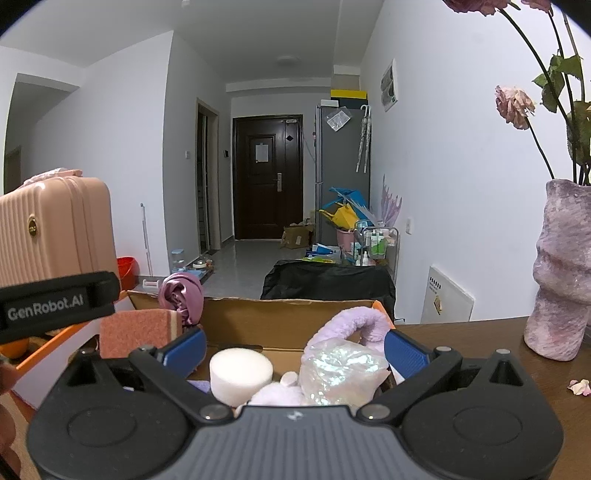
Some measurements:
the spot at pixel (x=481, y=273) vs the spot at pixel (x=320, y=88) nearer - The spot at pixel (x=481, y=273).
measured depth of the spot at pixel (x=453, y=249) - 1.02 m.
closer to camera (the spot at pixel (x=405, y=175) vs the spot at pixel (x=169, y=199)) - The spot at pixel (x=405, y=175).
the spot at pixel (x=135, y=209) distance from lens - 2.38 m.
depth at the spot at pixel (x=277, y=274) - 1.07 m.
the spot at pixel (x=277, y=274) to the spot at pixel (x=405, y=175) dist - 1.12 m.
